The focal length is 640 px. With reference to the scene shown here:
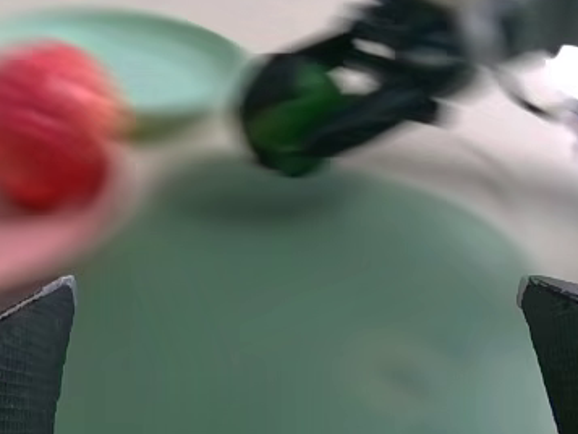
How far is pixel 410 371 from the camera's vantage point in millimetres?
254

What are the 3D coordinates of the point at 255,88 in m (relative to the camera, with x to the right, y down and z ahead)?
(-0.018, -0.065, 0.326)

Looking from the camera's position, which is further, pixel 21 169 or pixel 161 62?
pixel 161 62

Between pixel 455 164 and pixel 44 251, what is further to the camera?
pixel 455 164

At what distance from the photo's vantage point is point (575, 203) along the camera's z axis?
40.3 cm

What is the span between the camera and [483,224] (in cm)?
36.1

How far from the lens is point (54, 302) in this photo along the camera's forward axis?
0.09m

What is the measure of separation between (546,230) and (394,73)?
13.1 centimetres

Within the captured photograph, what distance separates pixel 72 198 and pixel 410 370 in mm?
174

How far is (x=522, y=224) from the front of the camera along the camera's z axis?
1.208 feet

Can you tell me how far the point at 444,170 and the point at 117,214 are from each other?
8.21 inches

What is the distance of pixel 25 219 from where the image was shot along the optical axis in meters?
0.29

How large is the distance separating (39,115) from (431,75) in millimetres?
184

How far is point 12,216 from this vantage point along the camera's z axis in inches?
11.59

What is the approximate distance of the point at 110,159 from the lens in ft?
1.00

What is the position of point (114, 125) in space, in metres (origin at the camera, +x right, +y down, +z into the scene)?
(-0.084, -0.044, 0.303)

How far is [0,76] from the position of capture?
0.904ft

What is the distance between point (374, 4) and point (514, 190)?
0.507 feet

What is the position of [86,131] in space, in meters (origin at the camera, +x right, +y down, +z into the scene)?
(-0.092, -0.039, 0.286)

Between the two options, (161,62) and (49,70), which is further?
(161,62)

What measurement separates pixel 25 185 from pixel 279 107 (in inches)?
4.99
